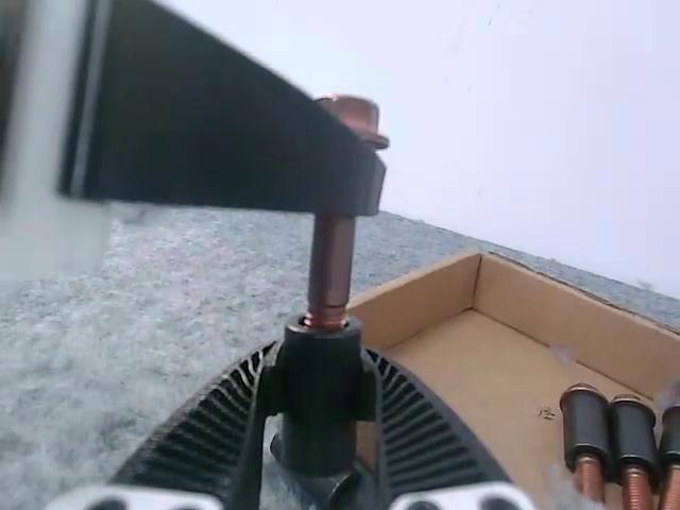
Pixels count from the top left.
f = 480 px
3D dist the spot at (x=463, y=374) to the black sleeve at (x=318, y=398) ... 0.158 m
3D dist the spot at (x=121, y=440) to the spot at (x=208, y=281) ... 0.132 m
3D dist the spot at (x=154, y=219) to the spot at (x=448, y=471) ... 0.358 m
